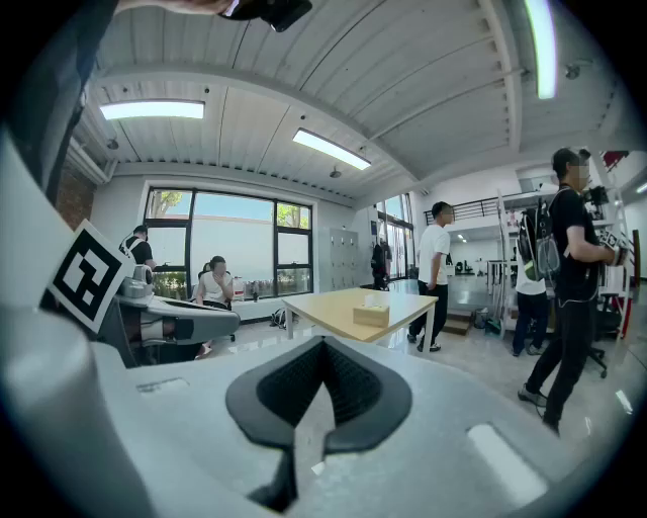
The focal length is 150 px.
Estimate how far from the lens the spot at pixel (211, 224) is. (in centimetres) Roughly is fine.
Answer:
239 centimetres
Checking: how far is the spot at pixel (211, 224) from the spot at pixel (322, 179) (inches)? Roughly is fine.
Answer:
91 inches
